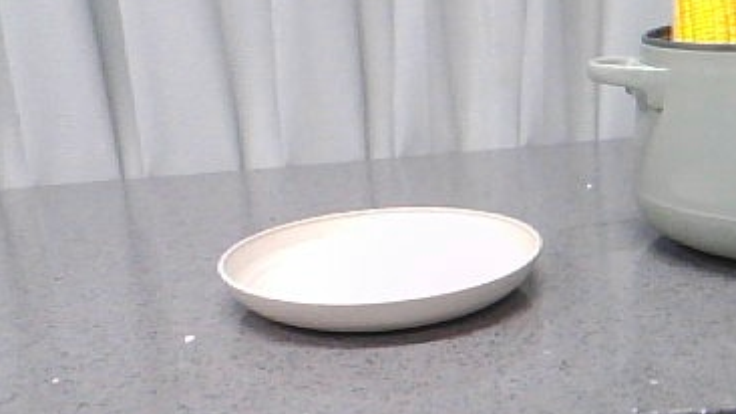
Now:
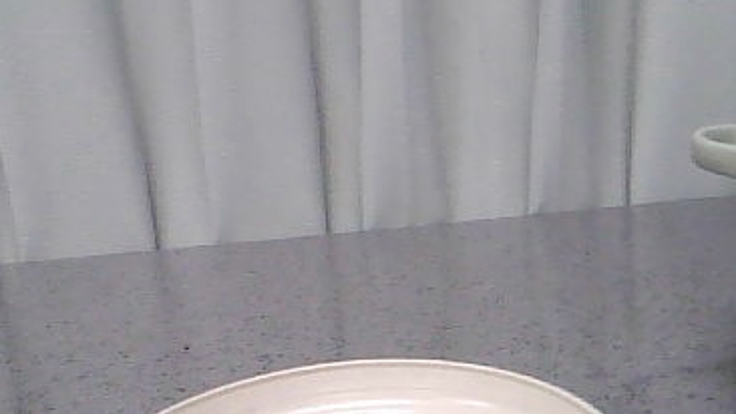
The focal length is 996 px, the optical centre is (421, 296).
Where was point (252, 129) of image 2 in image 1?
[313, 80]
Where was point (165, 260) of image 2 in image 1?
[250, 176]
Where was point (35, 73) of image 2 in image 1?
[159, 38]
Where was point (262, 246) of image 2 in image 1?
[320, 167]
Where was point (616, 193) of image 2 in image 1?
[587, 132]
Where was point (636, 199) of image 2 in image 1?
[601, 137]
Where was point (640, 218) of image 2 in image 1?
[603, 149]
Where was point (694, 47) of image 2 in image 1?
[644, 20]
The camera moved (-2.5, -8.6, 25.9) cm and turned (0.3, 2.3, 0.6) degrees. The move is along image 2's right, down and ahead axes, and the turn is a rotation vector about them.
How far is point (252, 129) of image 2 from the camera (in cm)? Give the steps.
In image 1: (313, 80)
Lens distortion: small
Corrected for the turn = (313, 80) rotated by (-0.3, -2.3, -0.6) degrees = (270, 86)
Disparity in y = 86 − 129 = -43 px
Pixels from centre = 86 − 296 = -210 px
Depth = (focal length × move down − pixels from centre × move ahead) / disparity = (996 × (-8.6) − (-210) × 25.9) / (-43) = (-8565.6 − (-5439)) / (-43) = -3126.6 / (-43) = 72.7 cm
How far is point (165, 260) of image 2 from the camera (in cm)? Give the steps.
In image 1: (250, 176)
Lens distortion: small
Corrected for the turn = (250, 176) rotated by (-0.3, -2.3, -0.6) degrees = (207, 182)
Disparity in y = 182 − 260 = -78 px
Pixels from centre = 182 − 296 = -114 px
Depth = (focal length × move down − pixels from centre × move ahead) / disparity = (996 × (-8.6) − (-114) × 25.9) / (-78) = (-8565.6 − (-2952.6)) / (-78) = -5613 / (-78) = 72.0 cm
